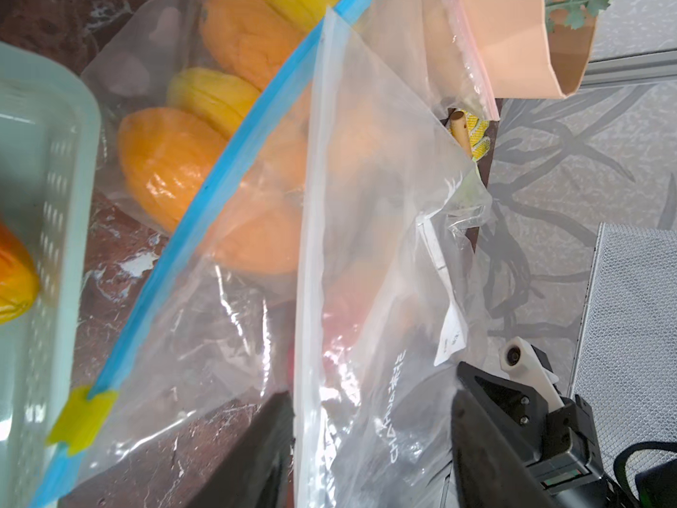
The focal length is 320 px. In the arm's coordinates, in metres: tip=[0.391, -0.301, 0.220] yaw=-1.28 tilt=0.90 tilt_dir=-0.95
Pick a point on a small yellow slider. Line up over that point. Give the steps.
Small yellow slider: at (82, 413)
Spot straight below the gripper: (147, 262)
Gap right in the image ≈ -0.057 m
Gap up in the image ≈ 0.006 m (measured in the arm's xy plane; from this camera angle, the point appears below the landing spot)
Image right, in the arm's axes = (cos(yaw), sin(yaw)) = (cos(-1.28), sin(-1.28)) = (0.287, -0.958)
Image up, in the arm's axes = (-sin(yaw), cos(yaw)) = (0.958, 0.287)
Move = gap right × image right + gap up × image up = -0.057 × (0.287, -0.958) + 0.006 × (0.958, 0.287) = (-0.011, 0.056) m
Goal = tip + move = (0.391, -0.301) + (-0.011, 0.056) = (0.380, -0.245) m
Distance to move = √((-0.011)² + 0.056²) = 0.057 m
Lined up to begin with (within 0.02 m)? 0.057 ≥ 0.02, so no
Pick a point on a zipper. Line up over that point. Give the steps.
Zipper: at (230, 160)
Spot straight below the gripper: (147, 262)
Gap right in the image ≈ -0.006 m (measured in the arm's xy plane; from this camera angle, the point appears right of the landing spot)
Gap up in the image ≈ 0.067 m
Image right, in the arm's axes = (cos(yaw), sin(yaw)) = (cos(-1.28), sin(-1.28)) = (0.287, -0.958)
Image up, in the arm's axes = (-sin(yaw), cos(yaw)) = (0.958, 0.287)
Move = gap right × image right + gap up × image up = -0.006 × (0.287, -0.958) + 0.067 × (0.958, 0.287) = (0.062, 0.025) m
Goal = tip + move = (0.391, -0.301) + (0.062, 0.025) = (0.453, -0.276) m
Distance to move = √(0.062² + 0.025²) = 0.067 m
Lined up to begin with (within 0.02 m)? 0.067 ≥ 0.02, so no
